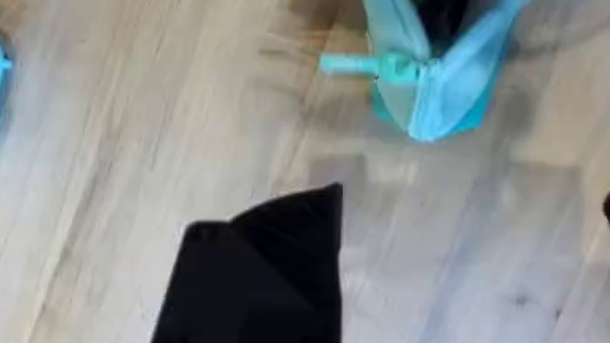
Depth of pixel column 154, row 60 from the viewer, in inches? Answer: 17.4 in
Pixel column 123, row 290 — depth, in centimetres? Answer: 46.2 cm
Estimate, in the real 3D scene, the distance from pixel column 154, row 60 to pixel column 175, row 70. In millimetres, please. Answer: 17 mm
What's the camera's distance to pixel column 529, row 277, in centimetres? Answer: 40.5 cm
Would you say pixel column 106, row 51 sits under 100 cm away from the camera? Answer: Yes
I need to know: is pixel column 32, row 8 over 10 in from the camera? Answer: Yes
